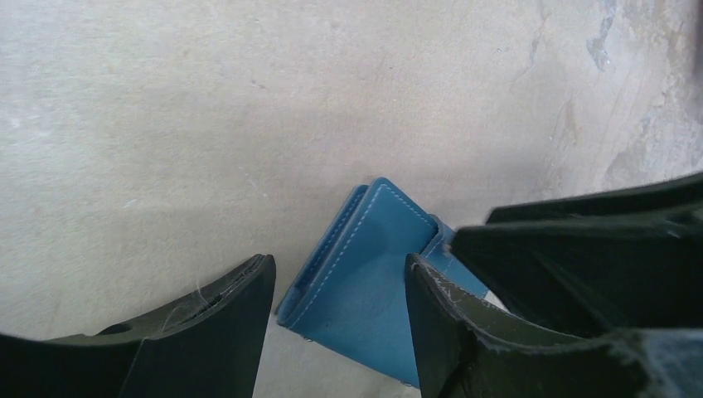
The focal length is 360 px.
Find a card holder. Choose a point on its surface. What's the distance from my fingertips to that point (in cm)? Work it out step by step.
Where the fingertips would meet: at (338, 262), depth: about 14.8 cm
Card holder: at (342, 307), depth: about 15.9 cm
Forward = object depth - fingertip depth = 15.9 - 14.8 = 1.1 cm
Right of the fingertips: about 0.1 cm
Down from the fingertips: about 2.2 cm
Straight-line distance = sqrt(forward^2 + right^2 + down^2) = sqrt(1.1^2 + 0.1^2 + 2.2^2) = 2.5 cm
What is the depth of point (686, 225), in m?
0.092
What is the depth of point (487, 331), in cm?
7.2
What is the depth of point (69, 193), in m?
0.115
